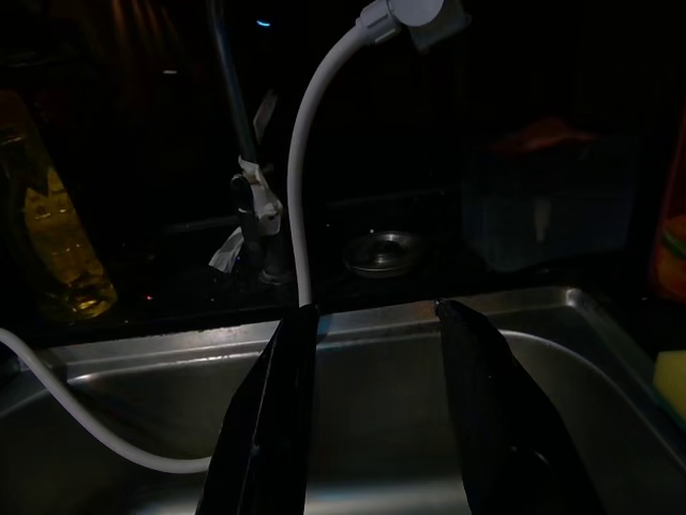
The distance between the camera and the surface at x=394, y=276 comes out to 15.3 in.
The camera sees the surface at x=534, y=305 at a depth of 14.0 in.
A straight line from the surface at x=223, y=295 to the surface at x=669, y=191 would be 14.5 in long.
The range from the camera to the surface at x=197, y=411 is 15.4 in.
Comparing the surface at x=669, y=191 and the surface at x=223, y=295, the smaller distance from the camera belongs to the surface at x=669, y=191.
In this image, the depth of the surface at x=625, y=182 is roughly 13.2 in.
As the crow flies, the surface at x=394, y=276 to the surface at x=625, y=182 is 7.9 in.
